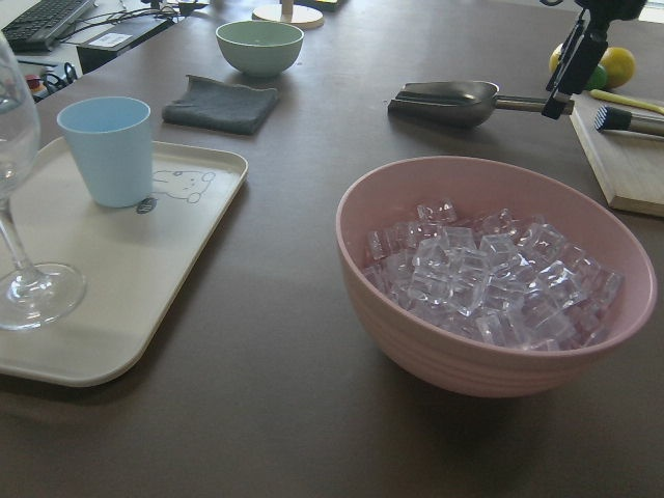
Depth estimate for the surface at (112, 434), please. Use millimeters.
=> 301
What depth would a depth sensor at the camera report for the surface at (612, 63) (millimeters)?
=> 780
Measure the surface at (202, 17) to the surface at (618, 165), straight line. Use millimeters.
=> 873
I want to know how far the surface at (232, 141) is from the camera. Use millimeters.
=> 613
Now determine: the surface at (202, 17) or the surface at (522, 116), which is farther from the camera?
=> surface at (202, 17)
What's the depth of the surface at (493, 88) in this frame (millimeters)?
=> 642
